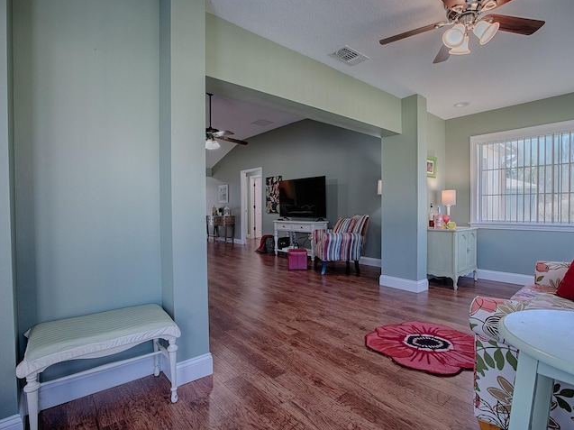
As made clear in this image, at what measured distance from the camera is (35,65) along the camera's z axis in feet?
5.20

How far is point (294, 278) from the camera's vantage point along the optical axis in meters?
4.67

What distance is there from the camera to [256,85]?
244 centimetres

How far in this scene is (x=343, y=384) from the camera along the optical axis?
72.6 inches

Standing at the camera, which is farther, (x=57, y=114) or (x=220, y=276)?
(x=220, y=276)

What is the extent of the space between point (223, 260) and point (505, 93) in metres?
5.21

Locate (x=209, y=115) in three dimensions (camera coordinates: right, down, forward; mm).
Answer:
(-1554, -1986, 6077)

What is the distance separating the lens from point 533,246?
4.09m

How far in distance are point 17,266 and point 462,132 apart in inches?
215

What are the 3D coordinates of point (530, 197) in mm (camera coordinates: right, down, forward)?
(3367, -236, 4204)

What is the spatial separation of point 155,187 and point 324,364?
1640 millimetres

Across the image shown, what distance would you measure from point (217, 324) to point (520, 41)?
12.0 ft

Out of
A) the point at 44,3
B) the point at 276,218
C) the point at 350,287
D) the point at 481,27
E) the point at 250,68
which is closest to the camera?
the point at 44,3

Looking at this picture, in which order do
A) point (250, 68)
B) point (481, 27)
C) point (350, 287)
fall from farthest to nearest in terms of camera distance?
point (350, 287), point (250, 68), point (481, 27)

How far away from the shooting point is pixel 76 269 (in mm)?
1710

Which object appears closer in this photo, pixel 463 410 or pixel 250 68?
pixel 463 410

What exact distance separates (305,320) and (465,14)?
2.68 metres

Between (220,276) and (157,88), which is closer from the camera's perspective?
(157,88)

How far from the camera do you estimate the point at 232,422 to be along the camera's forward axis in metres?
1.53

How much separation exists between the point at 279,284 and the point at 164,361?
2.40 meters

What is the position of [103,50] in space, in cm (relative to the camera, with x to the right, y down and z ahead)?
(-108, -96, 178)

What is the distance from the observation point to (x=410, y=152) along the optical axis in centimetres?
394

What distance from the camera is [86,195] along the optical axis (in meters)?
1.74
